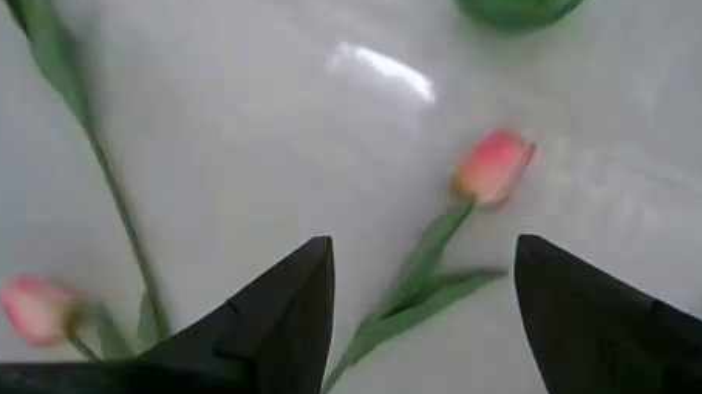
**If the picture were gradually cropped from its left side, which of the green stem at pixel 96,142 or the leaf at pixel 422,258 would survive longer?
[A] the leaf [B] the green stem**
[A] the leaf

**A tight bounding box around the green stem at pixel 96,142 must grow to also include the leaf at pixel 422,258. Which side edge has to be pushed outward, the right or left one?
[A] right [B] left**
[A] right

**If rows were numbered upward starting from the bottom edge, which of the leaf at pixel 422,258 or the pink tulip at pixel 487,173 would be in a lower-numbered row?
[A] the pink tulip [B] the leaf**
[B] the leaf

